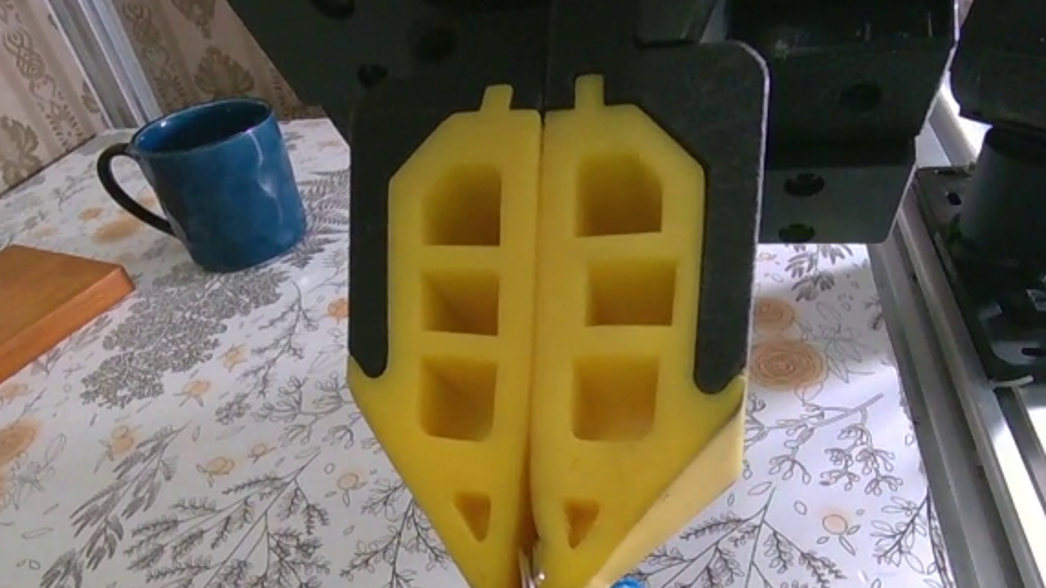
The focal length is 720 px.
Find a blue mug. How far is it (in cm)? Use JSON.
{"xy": [215, 160], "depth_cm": 41.9}
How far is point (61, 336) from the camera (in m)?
0.43
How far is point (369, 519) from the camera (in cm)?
29.9
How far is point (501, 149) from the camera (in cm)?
8.7
